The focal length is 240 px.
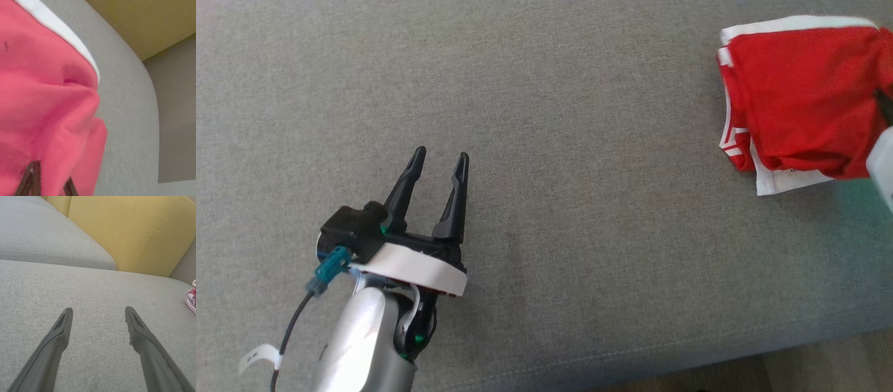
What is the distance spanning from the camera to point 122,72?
0.390 metres

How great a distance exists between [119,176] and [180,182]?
0.409 meters

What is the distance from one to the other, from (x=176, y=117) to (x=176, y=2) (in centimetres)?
18.0

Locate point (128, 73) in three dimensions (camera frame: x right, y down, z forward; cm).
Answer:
(4.3, -3.6, 40.6)

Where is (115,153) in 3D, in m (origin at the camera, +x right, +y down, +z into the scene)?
(0.021, 0.065, 0.296)

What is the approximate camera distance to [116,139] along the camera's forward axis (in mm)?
306

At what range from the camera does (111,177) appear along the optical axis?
0.899 ft

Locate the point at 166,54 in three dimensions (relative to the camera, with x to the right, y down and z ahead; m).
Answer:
(0.125, -0.080, 0.531)

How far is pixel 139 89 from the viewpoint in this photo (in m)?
0.417

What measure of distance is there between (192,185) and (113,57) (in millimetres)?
403

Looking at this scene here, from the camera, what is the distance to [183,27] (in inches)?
19.45

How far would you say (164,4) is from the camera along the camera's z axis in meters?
0.448

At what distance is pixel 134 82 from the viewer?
1.348 ft

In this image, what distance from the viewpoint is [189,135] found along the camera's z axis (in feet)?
1.554

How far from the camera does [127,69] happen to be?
409 mm

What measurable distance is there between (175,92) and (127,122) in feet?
0.544
